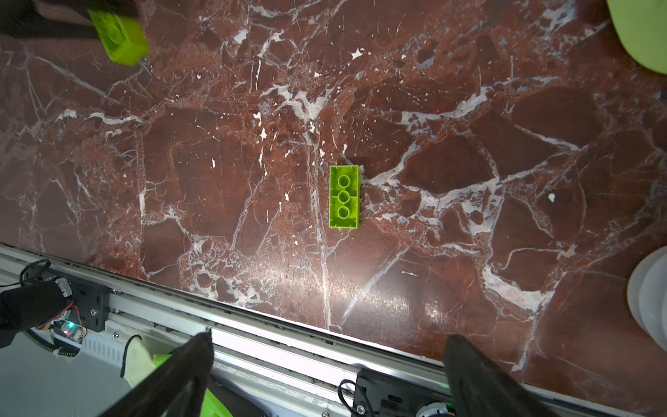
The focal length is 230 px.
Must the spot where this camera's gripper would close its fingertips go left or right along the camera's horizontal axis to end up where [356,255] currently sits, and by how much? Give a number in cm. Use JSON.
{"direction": "right", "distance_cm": 3.9}

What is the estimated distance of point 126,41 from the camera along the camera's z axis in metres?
0.217

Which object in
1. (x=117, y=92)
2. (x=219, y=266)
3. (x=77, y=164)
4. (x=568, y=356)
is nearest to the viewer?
(x=568, y=356)

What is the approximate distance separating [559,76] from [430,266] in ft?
0.680

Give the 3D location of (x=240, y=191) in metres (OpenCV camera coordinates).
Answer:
(-0.112, -0.023, 0.314)

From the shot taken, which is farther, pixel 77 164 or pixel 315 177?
pixel 77 164

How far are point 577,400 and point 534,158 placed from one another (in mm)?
223

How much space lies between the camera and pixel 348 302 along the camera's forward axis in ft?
0.925

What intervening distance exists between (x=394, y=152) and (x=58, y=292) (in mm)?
561

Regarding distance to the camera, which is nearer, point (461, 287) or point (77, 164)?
point (461, 287)

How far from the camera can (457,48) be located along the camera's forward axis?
0.242 meters

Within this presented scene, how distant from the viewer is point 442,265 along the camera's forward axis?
253mm

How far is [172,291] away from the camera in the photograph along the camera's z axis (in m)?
0.356

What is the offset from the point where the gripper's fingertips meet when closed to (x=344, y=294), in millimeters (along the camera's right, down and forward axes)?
(24, 44, 189)

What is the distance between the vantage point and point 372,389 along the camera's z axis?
0.267 metres

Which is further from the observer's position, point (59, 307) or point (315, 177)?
point (59, 307)

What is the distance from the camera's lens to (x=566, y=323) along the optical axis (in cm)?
22.6

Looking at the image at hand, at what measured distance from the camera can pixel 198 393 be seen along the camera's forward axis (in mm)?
84

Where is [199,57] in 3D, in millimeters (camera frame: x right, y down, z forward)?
(-172, -197, 324)

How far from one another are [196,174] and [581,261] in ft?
1.464

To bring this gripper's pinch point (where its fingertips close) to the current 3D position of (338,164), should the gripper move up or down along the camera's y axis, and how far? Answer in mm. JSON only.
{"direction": "up", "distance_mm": 100}

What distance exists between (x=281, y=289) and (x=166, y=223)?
200 millimetres

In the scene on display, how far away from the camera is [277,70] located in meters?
0.295

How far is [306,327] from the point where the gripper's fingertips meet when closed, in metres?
0.231

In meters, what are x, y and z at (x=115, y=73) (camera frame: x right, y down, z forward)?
(-0.325, -0.199, 0.365)

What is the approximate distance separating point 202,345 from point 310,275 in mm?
211

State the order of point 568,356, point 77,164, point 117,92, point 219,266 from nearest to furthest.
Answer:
1. point 568,356
2. point 219,266
3. point 117,92
4. point 77,164
